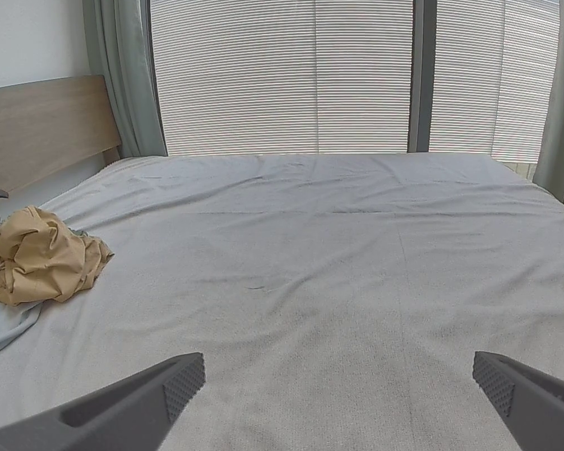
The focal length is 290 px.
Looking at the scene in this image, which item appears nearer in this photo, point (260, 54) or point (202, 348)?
point (202, 348)

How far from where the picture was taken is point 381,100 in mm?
1339

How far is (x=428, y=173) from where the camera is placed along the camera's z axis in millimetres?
990

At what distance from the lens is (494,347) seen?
316 millimetres

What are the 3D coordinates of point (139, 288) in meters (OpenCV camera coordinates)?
(-0.283, 0.124, 0.556)

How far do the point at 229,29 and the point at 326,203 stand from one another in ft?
3.688

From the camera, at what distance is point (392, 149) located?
4.703 ft

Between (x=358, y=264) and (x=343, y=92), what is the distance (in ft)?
3.645

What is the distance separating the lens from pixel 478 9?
95.7 centimetres

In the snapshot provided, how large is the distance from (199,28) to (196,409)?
5.332 ft

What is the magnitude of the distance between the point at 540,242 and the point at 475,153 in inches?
34.71

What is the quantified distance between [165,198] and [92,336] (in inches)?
23.18

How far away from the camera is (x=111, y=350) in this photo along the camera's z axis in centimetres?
42.1

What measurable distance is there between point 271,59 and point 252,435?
4.908ft

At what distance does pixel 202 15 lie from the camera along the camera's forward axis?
4.256 ft

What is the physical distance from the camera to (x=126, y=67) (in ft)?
4.222

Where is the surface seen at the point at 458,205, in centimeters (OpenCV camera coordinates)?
(50.0, -5.5, 72.7)

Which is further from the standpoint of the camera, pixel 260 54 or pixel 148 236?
pixel 260 54

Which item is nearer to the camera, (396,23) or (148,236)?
(148,236)

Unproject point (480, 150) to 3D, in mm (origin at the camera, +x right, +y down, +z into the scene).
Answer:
(1025, -389, 1258)

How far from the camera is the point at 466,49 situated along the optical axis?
1056mm

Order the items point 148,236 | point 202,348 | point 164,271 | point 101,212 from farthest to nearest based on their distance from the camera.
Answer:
1. point 101,212
2. point 148,236
3. point 164,271
4. point 202,348

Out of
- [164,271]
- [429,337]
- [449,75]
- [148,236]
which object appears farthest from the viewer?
[449,75]
